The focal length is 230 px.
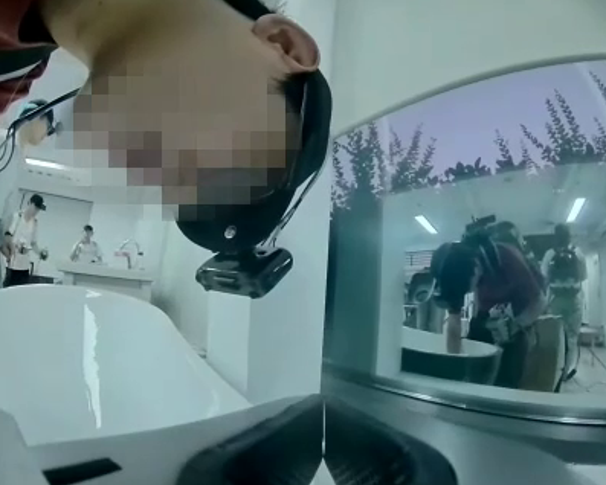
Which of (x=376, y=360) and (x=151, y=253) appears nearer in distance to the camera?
(x=376, y=360)

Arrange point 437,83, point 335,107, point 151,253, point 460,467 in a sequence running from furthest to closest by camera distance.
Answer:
1. point 151,253
2. point 335,107
3. point 437,83
4. point 460,467

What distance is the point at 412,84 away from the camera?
413 millimetres

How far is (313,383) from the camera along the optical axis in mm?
460

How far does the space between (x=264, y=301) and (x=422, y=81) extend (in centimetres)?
53.7

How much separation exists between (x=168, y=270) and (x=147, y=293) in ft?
1.55

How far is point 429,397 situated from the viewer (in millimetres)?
404

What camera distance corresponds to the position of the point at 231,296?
1.496 ft

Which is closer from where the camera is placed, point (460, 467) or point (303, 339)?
point (460, 467)

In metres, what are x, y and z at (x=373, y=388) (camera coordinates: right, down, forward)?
(0.172, 0.363, 0.489)

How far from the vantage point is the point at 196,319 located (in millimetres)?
997

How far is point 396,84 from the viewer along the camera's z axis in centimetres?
44.8

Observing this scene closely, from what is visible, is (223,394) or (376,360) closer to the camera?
(223,394)

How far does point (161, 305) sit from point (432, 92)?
6.202 ft

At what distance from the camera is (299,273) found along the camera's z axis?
1.581ft

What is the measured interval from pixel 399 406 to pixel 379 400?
54mm

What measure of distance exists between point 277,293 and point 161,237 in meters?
1.83

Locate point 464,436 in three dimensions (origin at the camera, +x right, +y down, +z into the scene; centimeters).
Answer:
(28.7, 34.3, 26.4)

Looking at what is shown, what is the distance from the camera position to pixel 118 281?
1.00 meters

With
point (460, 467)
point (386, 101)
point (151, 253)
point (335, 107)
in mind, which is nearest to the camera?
point (460, 467)

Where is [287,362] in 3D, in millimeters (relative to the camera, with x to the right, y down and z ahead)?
(-35, 239, 426)

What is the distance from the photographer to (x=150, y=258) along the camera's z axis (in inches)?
69.89

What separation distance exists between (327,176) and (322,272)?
244 mm
